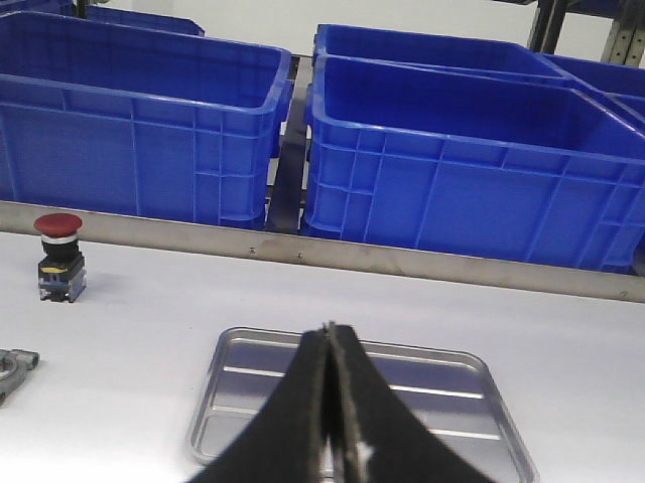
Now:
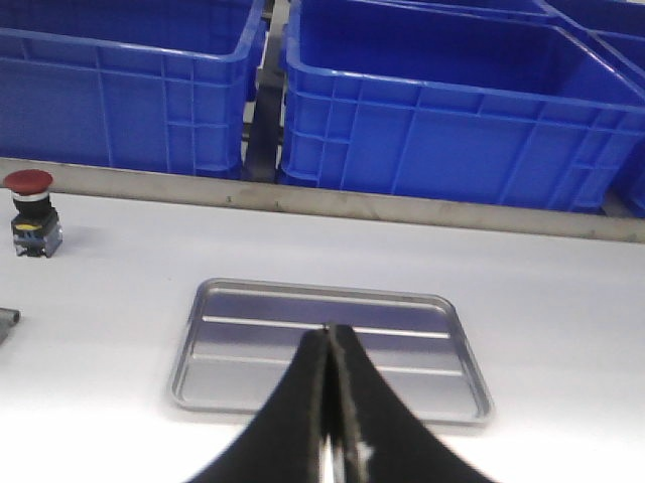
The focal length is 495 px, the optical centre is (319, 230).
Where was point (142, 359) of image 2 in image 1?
[161, 409]
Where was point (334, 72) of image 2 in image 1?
[358, 125]
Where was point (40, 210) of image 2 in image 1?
[67, 253]
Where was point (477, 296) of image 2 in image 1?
[508, 354]
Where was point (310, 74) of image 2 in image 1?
[335, 127]
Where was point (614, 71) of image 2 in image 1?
[634, 130]
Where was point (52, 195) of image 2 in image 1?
[80, 242]
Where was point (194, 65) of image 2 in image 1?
[223, 117]
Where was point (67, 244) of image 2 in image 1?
[90, 290]
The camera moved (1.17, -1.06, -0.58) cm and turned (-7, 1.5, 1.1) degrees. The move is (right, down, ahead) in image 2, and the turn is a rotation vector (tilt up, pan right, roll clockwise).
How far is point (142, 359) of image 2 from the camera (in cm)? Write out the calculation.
Same point in image 1: (161, 409)
Lens distortion: small
Without the rotation = (161, 409) rotated by (7, -1.5, -1.1) degrees = (155, 347)
Parallax in x = 155 − 142 = 13 px
Pixels from centre = 155 − 319 = -164 px
Depth = (focal length × move right − pixels from centre × move ahead) ÷ parallax = (495 × 1.17 − (-164) × (-0.58)) ÷ 13 = (579.15 − 95.12) ÷ 13 = 484.03 ÷ 13 = 37.2 cm
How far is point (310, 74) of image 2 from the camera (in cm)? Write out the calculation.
Same point in image 1: (335, 127)
Lens distortion: small
Without the rotation = (335, 127) rotated by (7, -1.5, -1.1) degrees = (320, 62)
Parallax in y = 62 − 74 = -12 px
Pixels from centre = 62 − 230 = -168 px
Depth = (focal length × move down − pixels from centre × move ahead) ÷ parallax = (495 × (-1.06) − (-168) × (-0.58)) ÷ (-12) = (-524.7 − 97.44) ÷ (-12) = -622.14 ÷ (-12) = 51.8 cm
